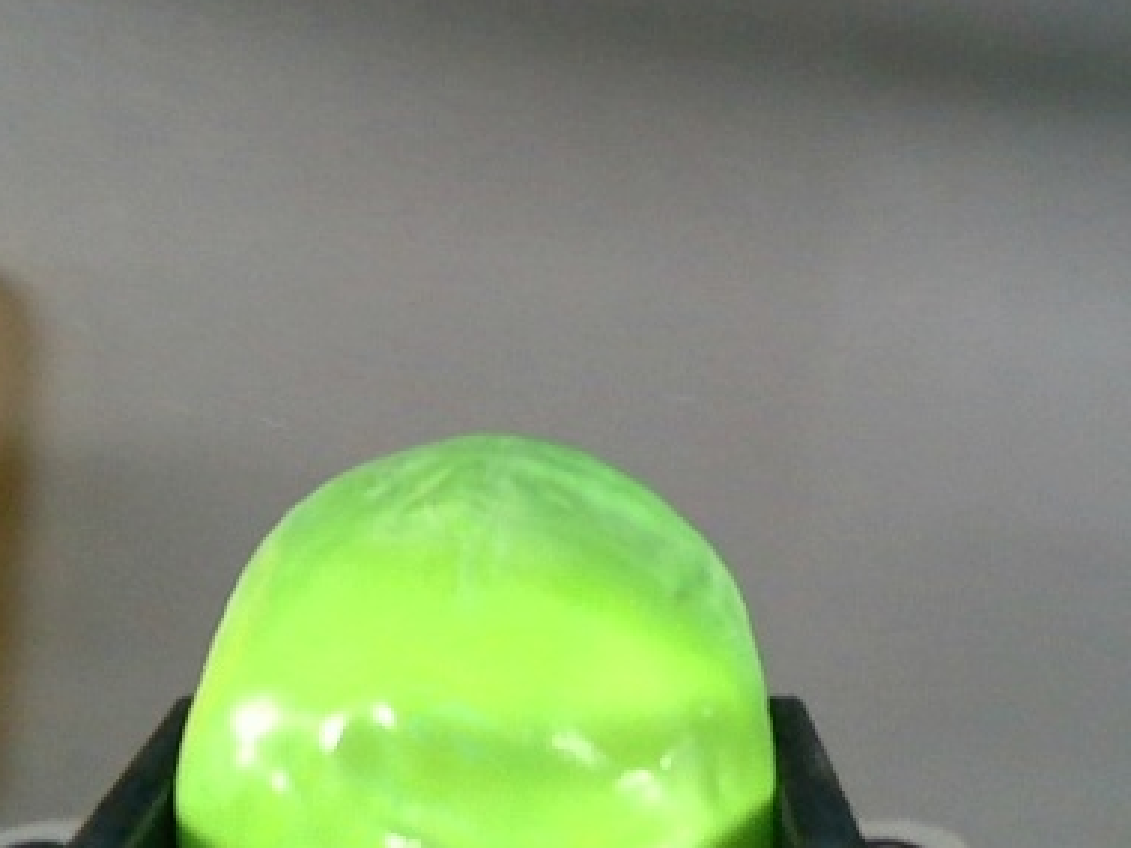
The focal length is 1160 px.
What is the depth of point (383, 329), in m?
0.509
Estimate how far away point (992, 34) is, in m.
0.502
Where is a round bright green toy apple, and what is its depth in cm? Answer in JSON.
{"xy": [478, 759], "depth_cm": 11.4}
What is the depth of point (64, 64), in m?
0.494
